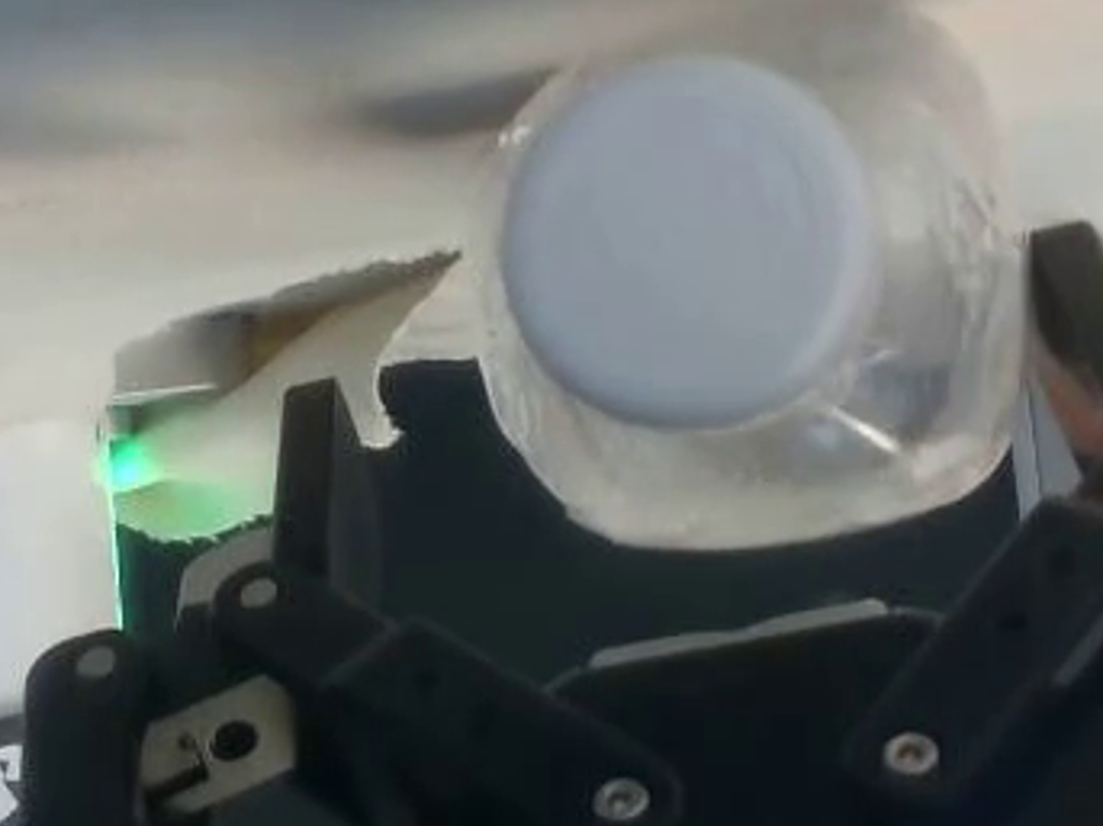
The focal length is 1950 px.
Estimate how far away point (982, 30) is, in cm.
25.5
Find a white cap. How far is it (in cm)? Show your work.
Pixel: (686, 252)
Opposite edges: (499, 260), (873, 227)
Size in pixels = sqrt((873 - 499)^2 + (260 - 227)^2) = 375 px
Real size ≈ 3.2 cm
Distance from the camera = focal length * real size / size in pixels = 1950 * 3.2 / 375 = 16.6 cm
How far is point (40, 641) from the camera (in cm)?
55.7
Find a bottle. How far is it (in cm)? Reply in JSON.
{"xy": [750, 287], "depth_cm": 16.5}
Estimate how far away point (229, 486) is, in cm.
61.6
